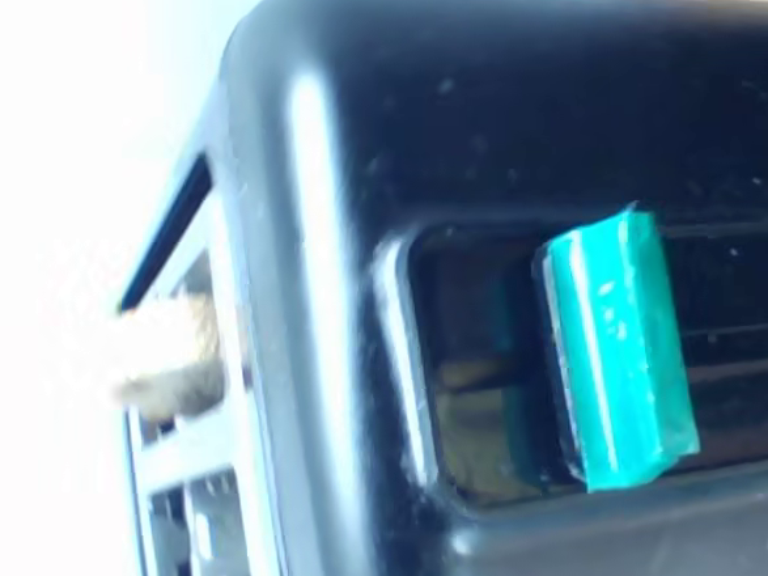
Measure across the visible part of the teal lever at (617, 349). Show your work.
Actual size ≈ 2.8 cm
Endpoints: (555, 361), (679, 338)
Apparent size = √((679 − 555)² + (361 − 338)²) = 126 px
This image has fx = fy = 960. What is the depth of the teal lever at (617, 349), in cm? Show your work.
Depth = focal length × actual size ÷ apparent size = 960 × 2.8 ÷ 126 = 21.3 cm
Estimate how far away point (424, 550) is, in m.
0.200
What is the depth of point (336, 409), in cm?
20.5
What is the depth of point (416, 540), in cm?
20.0
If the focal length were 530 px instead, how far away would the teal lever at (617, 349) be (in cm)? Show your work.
Depth = focal length × actual size ÷ apparent size = 530 × 2.8 ÷ 126 = 11.8 cm
